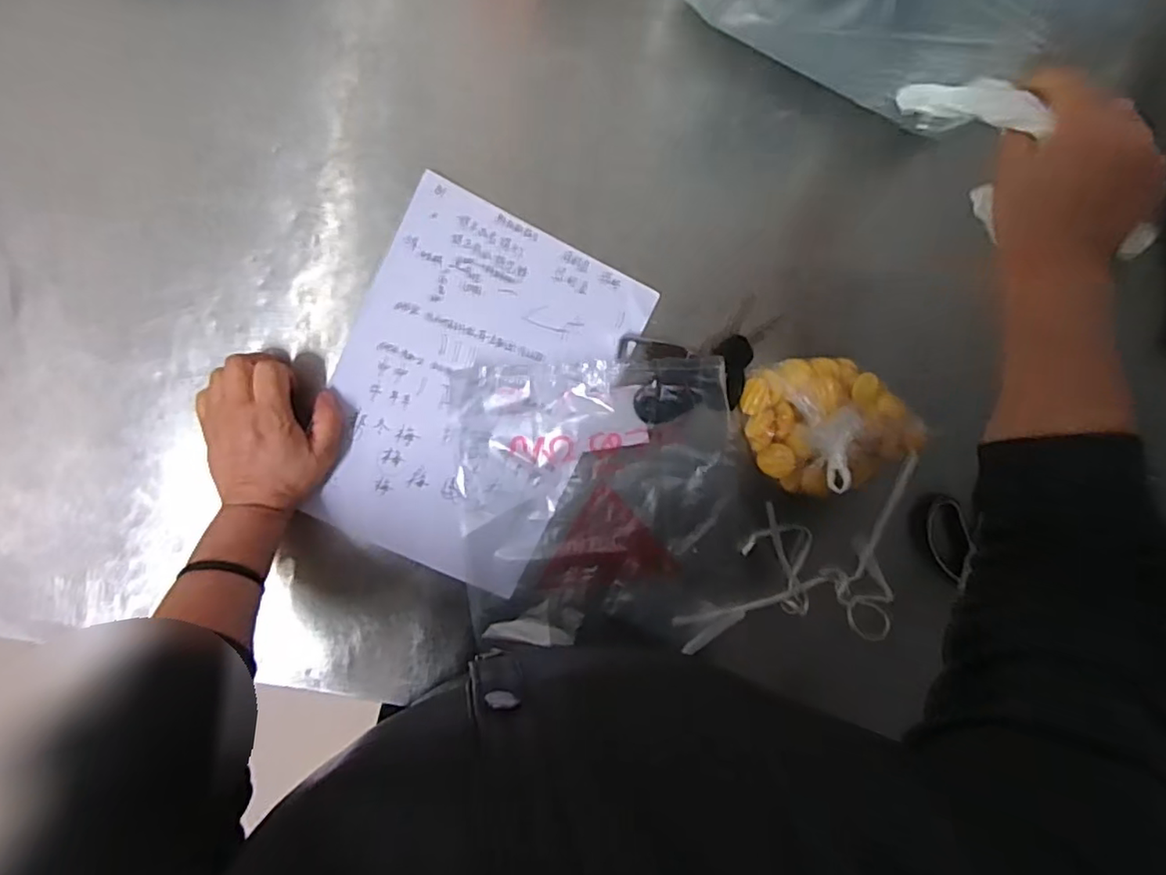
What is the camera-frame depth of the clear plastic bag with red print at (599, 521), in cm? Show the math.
Edges: (568, 363), (568, 646)
Physical span parallel to the image plane ≈ 22.2 cm
Apparent span = 646 − 363 = 283 px
Focal length ≈ 600 px
Depth = focal length × physical span / apparent span = 600 × 22.2 / 283 = 47.1 cm
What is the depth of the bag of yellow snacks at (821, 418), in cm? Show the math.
Edges: (742, 426), (924, 426)
Physical span parallel to the image plane ≈ 14.3 cm
Apparent span = 924 − 742 = 182 px
Depth = focal length × physical span / apparent span = 600 × 14.3 / 182 = 47.1 cm
